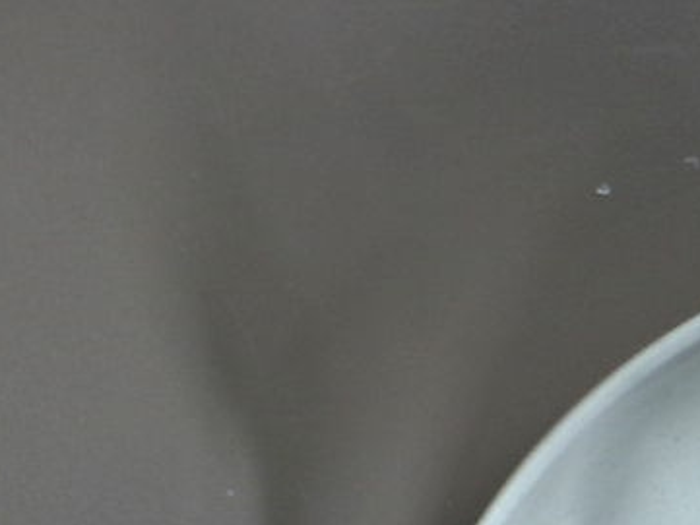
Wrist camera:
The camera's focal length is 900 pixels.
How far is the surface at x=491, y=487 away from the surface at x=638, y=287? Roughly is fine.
5cm

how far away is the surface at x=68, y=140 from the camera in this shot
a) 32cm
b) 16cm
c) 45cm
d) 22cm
b

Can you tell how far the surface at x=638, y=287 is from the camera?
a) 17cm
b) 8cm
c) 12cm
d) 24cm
a

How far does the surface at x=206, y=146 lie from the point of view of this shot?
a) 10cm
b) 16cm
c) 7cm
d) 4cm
b

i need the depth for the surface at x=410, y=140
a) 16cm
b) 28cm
a

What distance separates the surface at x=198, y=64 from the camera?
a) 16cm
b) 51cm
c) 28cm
a

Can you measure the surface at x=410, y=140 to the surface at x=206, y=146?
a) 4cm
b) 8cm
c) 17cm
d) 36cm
a

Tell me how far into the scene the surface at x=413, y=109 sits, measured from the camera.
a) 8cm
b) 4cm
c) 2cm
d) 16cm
d

